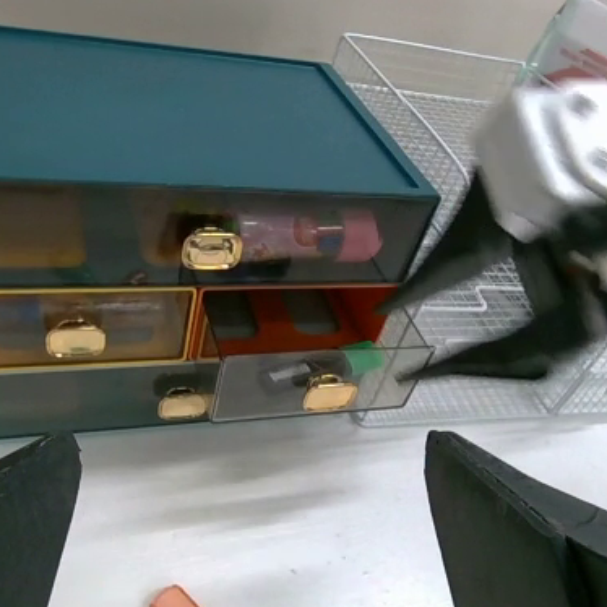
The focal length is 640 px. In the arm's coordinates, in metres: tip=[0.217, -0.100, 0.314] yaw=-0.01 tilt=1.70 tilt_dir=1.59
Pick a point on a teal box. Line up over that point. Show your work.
Teal box: pixel (154, 124)
Spot straight below the gripper: below the image
Error right in the image ≈ -0.059 m
Error up in the image ≈ 0.333 m
Image right, in the arm's axes = (cos(yaw), sin(yaw)) = (cos(-0.01), sin(-0.01)) = (1.000, -0.010)
Image up, in the arm's axes = (-sin(yaw), cos(yaw)) = (0.010, 1.000)
Move = error right · image right + error up · image up = -0.059 · (1.000, -0.010) + 0.333 · (0.010, 1.000) = (-0.056, 0.334) m
Target = tip + move = (0.217, -0.100) + (-0.056, 0.334) = (0.161, 0.234) m
Distance to move = √((-0.056)² + 0.334²) = 0.339 m
Already lined up (within 0.02 m)? 0.339 ≥ 0.02, so no
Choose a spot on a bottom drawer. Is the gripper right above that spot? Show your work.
Bottom drawer: pixel (73, 403)
Spot straight below the gripper: below the image
Error right in the image ≈ -0.095 m
Error up in the image ≈ 0.242 m
Image right, in the arm's axes = (cos(yaw), sin(yaw)) = (cos(-0.01), sin(-0.01)) = (1.000, -0.010)
Image up, in the arm's axes = (-sin(yaw), cos(yaw)) = (0.010, 1.000)
Move = error right · image right + error up · image up = -0.095 · (1.000, -0.010) + 0.242 · (0.010, 1.000) = (-0.093, 0.243) m
Target = tip + move = (0.217, -0.100) + (-0.093, 0.243) = (0.124, 0.143) m
Distance to move = √((-0.093)² + 0.243²) = 0.260 m
Lined up (within 0.02 m)? 0.260 ≥ 0.02, so no
